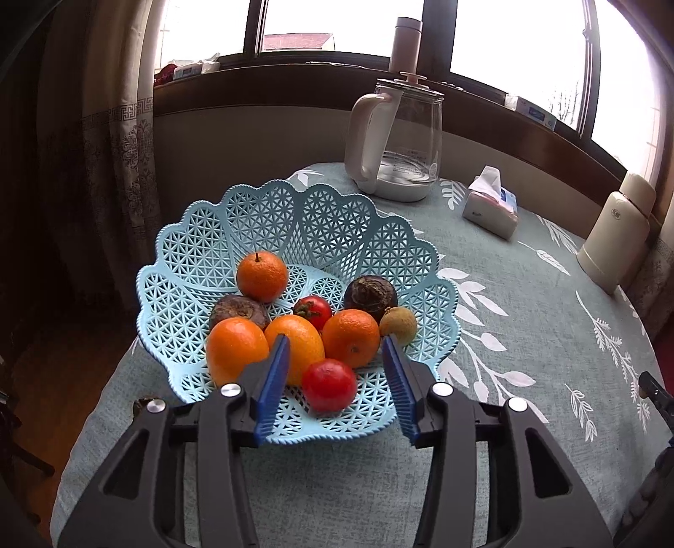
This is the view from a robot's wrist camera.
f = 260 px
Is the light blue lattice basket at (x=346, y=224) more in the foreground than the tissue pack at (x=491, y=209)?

yes

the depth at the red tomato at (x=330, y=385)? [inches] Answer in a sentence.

Looking through the camera, the red tomato at (x=330, y=385) is about 5 in away.

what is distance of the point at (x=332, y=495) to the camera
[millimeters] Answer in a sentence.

From where the picture was taken, the point at (x=332, y=495) is about 105 mm away.

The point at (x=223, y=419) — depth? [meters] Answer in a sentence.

The camera sees the point at (x=223, y=419) at a depth of 0.06 m.

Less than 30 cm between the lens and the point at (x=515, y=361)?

yes

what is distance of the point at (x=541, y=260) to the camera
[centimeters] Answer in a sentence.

The estimated depth of the point at (x=541, y=260) from the camera is 32 cm.

